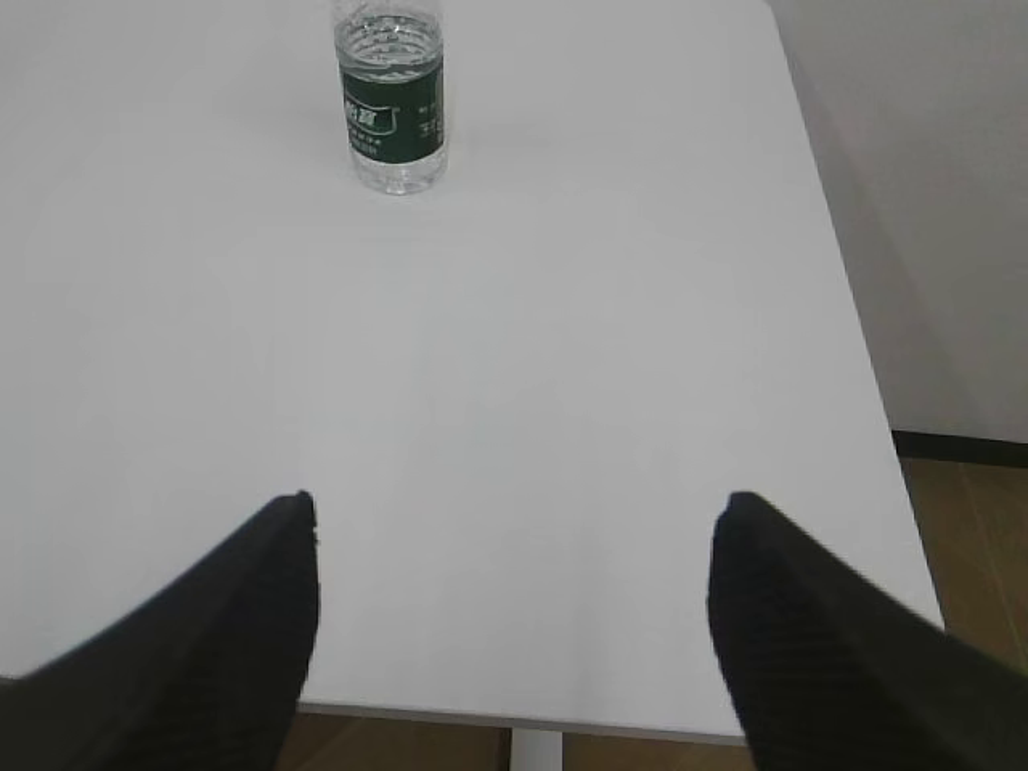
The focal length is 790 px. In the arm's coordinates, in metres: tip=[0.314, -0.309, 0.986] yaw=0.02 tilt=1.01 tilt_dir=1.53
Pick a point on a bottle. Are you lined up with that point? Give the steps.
Bottle: at (389, 100)
Spot straight below the gripper: (448, 736)
Error right in the image ≈ -0.042 m
Error up in the image ≈ 0.308 m
Image right, in the arm's axes = (cos(yaw), sin(yaw)) = (cos(0.02), sin(0.02)) = (1.000, 0.020)
Image up, in the arm's axes = (-sin(yaw), cos(yaw)) = (-0.020, 1.000)
Move = error right × image right + error up × image up = -0.042 × (1.000, 0.020) + 0.308 × (-0.020, 1.000) = (-0.048, 0.307) m
New position = tip + move = (0.314, -0.309) + (-0.048, 0.307) = (0.266, -0.002) m
Distance to move = √((-0.048)² + 0.307²) = 0.311 m
Lined up (within 0.02 m)? 0.311 ≥ 0.02, so no
